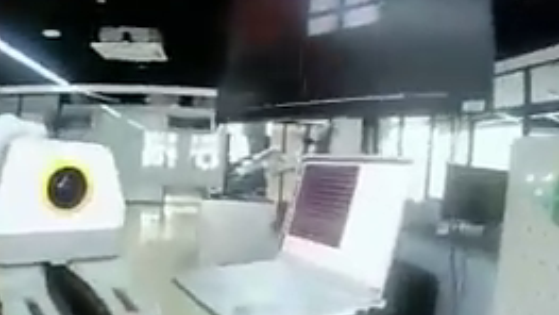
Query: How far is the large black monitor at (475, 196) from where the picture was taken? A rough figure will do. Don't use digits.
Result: One hundred six inches.
